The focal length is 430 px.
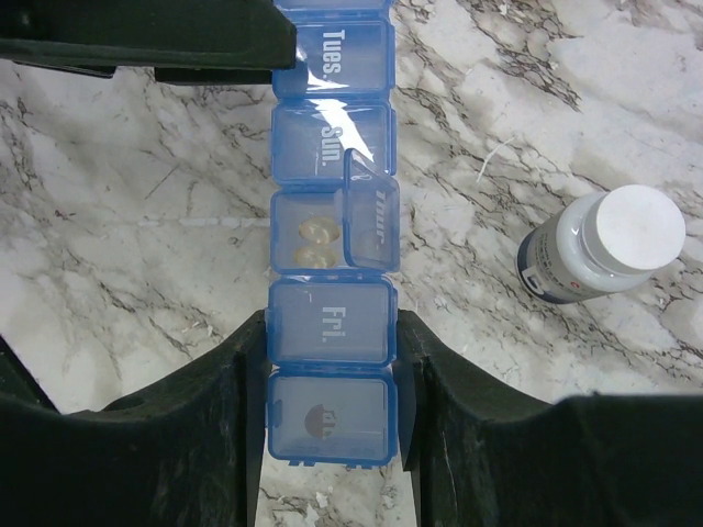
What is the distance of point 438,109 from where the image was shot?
292mm

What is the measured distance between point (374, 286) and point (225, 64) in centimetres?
8.2

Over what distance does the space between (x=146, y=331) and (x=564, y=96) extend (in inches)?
12.39

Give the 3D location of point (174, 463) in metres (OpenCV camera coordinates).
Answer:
(-0.025, 0.028, 0.061)

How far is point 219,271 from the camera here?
0.27 meters

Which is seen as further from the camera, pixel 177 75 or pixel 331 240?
pixel 177 75

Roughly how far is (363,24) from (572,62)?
0.23m

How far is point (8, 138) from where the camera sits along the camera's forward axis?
29.4 centimetres

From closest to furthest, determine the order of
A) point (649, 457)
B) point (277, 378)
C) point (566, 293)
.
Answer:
point (649, 457) < point (277, 378) < point (566, 293)

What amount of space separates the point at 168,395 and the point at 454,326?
209 mm

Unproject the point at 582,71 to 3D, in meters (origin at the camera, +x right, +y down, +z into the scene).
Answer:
(0.158, -0.134, 0.296)

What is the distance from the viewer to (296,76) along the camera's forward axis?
0.13 metres

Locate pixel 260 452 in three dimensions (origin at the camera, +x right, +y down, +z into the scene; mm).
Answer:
(-26, 52, 120)

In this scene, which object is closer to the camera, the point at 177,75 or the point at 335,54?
the point at 335,54

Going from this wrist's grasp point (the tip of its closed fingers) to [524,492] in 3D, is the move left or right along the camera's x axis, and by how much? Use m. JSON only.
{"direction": "right", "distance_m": 0.026}

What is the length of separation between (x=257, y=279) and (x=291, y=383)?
0.15 m

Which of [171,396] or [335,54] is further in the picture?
[335,54]

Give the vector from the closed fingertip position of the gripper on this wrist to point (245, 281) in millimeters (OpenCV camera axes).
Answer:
(-61, -8, 122)

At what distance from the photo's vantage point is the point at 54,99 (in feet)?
0.98

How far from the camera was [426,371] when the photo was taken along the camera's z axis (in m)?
0.09

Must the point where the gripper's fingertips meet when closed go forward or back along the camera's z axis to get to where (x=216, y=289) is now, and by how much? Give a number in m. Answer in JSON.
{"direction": "forward", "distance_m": 0.122}

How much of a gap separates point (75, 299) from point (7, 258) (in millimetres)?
55

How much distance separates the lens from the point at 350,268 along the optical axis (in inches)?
5.10

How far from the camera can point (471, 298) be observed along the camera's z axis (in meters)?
0.27

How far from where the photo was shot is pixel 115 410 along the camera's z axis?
0.07 meters

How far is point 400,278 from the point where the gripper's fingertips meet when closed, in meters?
0.13

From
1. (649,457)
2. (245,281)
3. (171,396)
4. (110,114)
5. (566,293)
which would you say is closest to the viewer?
(649,457)
